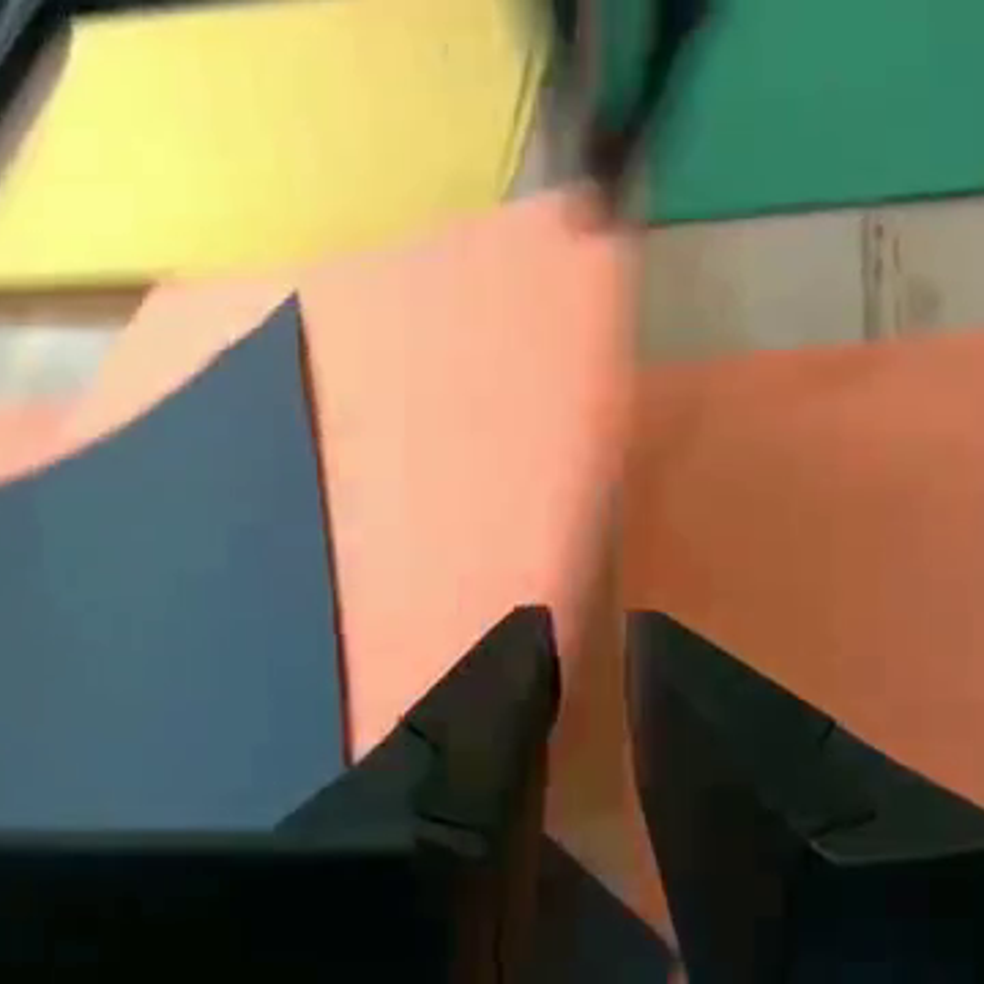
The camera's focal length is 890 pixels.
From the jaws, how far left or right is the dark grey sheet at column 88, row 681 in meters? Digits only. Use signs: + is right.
-0.159
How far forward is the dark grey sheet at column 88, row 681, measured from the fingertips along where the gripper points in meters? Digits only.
0.179
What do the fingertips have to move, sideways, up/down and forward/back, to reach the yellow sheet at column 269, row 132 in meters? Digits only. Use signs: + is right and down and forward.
[-0.135, -0.080, 0.414]
